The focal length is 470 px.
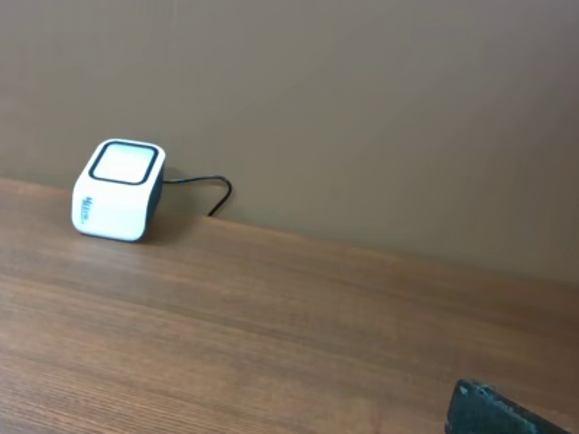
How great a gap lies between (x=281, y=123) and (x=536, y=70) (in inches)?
11.37

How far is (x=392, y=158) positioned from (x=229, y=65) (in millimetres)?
235

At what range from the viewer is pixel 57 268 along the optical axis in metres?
0.45

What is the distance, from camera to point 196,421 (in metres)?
0.32

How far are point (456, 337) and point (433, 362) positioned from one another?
59 mm

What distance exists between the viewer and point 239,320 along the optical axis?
1.436ft

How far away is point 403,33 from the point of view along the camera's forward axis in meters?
0.56

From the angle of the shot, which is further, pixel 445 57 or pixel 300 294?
pixel 445 57

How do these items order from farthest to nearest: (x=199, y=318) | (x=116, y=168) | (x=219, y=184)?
(x=219, y=184) → (x=116, y=168) → (x=199, y=318)

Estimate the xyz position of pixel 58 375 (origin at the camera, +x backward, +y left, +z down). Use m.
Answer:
(-0.327, 0.172, 0.119)

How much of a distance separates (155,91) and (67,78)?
12.4 cm

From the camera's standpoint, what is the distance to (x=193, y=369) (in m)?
0.36

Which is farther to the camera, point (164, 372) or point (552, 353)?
point (552, 353)

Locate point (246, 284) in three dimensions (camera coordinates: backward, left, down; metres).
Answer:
(-0.498, 0.047, 0.072)

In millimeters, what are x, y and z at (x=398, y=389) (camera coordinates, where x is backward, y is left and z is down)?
(-395, -87, 141)

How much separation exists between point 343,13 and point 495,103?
0.20 meters

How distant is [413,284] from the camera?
0.57 m

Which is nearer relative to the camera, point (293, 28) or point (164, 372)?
point (164, 372)

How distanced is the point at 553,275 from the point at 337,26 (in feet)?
1.39

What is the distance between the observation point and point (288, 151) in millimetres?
619

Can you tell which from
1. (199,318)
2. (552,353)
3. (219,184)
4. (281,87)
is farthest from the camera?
(219,184)

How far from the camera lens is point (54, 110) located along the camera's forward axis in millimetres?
614

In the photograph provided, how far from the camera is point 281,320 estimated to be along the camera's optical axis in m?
0.45
